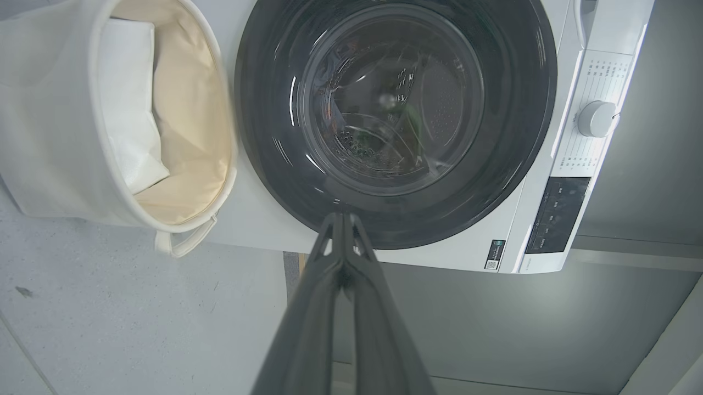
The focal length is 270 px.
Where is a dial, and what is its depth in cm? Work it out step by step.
Position in the image: (598, 117)
Edge pixels: (592, 136), (598, 101)
Size in pixels = √((598 − 592)² + (136 − 101)²) = 36 px
True size ≈ 5.1 cm
Depth = focal length × true size / size in pixels = 270 × 5.1 / 36 = 38.2 cm
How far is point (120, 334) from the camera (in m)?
0.516
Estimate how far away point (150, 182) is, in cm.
40.8
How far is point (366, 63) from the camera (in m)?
0.442
